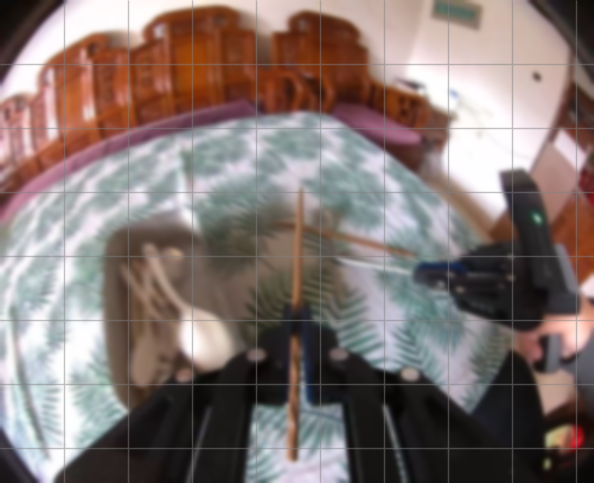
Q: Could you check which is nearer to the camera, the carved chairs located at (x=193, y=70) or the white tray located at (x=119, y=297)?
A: The white tray
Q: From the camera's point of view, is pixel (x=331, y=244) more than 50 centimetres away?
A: No
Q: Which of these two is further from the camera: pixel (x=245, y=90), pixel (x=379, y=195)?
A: Pixel (x=245, y=90)
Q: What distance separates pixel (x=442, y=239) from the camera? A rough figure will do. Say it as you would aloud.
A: Thirty-five centimetres
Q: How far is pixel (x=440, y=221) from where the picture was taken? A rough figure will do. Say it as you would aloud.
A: Thirty-eight centimetres
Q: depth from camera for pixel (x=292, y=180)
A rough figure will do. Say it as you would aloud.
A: Thirty-nine centimetres
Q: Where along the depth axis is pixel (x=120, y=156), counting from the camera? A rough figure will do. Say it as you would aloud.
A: Forty-two centimetres
